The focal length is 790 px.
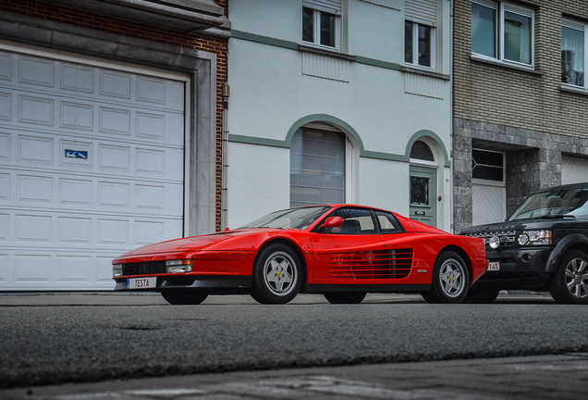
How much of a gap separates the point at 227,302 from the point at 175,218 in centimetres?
397

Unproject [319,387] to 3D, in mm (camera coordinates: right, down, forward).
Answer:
(95, 698, 2932)

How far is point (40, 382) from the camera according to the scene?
298 centimetres

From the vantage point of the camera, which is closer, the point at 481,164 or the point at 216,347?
the point at 216,347

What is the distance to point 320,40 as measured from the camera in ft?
51.5

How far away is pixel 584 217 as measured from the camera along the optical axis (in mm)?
11000

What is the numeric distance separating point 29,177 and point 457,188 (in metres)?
9.48

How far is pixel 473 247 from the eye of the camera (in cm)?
1018

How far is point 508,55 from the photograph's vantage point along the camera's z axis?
18.7 metres

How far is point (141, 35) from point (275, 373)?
10663 millimetres

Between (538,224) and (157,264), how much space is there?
206 inches

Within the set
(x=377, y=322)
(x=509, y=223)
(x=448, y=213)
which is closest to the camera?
(x=377, y=322)

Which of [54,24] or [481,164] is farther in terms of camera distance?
[481,164]

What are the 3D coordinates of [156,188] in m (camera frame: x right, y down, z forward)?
(-2.33, -0.20, 13.33)

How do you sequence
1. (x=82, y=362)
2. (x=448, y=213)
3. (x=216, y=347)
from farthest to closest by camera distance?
(x=448, y=213)
(x=216, y=347)
(x=82, y=362)

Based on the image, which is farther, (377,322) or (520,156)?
(520,156)

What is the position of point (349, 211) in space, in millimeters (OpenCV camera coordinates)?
(687, 144, 9812)

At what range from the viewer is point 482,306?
28.5 ft

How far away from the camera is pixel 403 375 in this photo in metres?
3.30

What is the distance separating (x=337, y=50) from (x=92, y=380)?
1335 centimetres

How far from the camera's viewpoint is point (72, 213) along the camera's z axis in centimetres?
1239

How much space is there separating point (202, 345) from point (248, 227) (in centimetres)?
566

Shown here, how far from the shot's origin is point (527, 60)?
1911 cm
